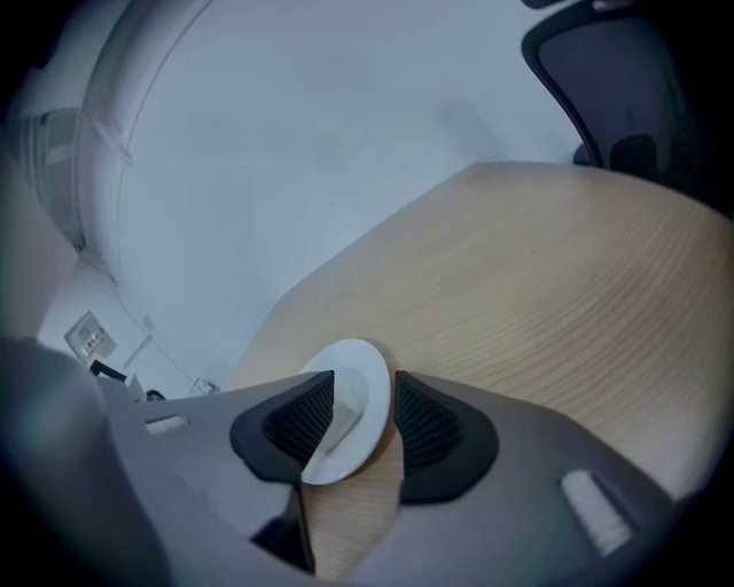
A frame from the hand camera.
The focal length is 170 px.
What's the distance to the spot at pixel (x=421, y=408) from the camera position? Use millimetres. No need to be exact.
67
how far is it the spot at pixel (x=421, y=408) to the spot at pixel (x=410, y=430)
Use millimetres. No need to be exact.
21
Give me the depth of the spot at pixel (x=410, y=430). Use millimetres. No need to be exact.
74
